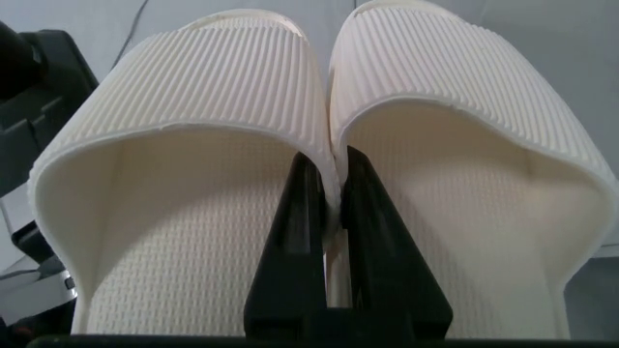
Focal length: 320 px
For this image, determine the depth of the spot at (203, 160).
about 5.7 in
